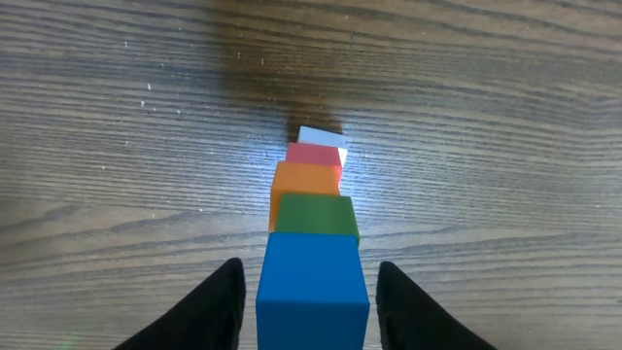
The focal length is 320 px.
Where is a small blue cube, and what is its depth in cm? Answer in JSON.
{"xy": [312, 305], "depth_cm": 7.2}
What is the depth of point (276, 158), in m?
0.193
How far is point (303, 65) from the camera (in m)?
0.172
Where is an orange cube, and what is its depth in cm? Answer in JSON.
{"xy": [301, 178], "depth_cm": 12.3}
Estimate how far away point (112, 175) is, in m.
0.197
